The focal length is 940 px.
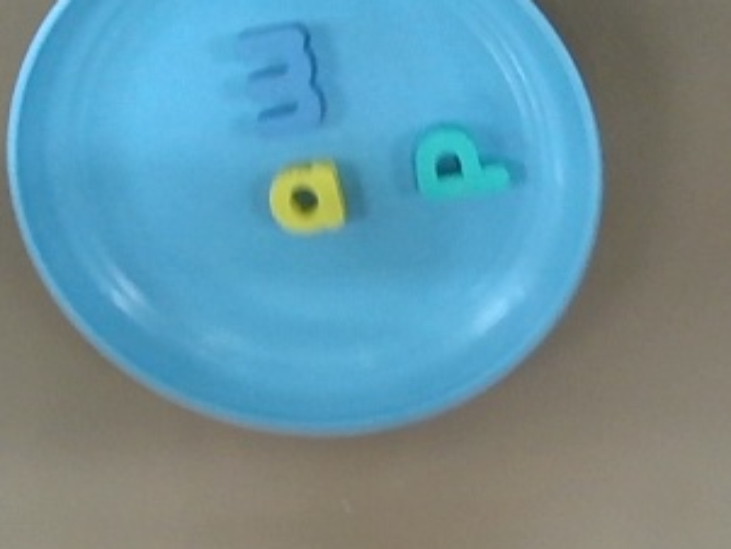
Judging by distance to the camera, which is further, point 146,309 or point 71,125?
point 146,309

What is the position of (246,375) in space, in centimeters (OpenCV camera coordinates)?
(-4.6, 3.9, 36.3)

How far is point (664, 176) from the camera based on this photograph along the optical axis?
0.332m

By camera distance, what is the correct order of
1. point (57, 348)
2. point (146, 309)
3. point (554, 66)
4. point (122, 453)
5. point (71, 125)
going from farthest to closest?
point (122, 453), point (57, 348), point (146, 309), point (71, 125), point (554, 66)

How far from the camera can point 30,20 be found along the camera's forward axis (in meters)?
0.311

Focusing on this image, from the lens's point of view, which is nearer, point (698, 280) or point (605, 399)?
point (698, 280)

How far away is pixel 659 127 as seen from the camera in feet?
1.059

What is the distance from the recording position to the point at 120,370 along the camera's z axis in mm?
385

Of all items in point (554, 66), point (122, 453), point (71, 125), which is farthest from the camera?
point (122, 453)

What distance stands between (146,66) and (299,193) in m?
0.067

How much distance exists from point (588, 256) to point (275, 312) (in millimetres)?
116

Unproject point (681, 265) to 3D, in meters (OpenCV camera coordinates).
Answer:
(0.116, -0.003, 0.350)

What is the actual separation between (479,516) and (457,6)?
0.229m

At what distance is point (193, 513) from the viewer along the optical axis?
42.5 cm

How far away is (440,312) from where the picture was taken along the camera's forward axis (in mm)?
350

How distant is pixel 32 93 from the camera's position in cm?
30.2

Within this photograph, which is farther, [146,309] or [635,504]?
[635,504]

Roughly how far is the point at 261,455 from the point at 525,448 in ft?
0.370

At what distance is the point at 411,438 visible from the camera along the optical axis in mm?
397

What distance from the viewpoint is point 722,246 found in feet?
1.132

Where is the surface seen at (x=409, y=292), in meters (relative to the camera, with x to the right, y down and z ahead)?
(0.016, 0.007, 0.348)

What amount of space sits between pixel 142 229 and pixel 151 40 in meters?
0.070

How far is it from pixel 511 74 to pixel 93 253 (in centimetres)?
15.9
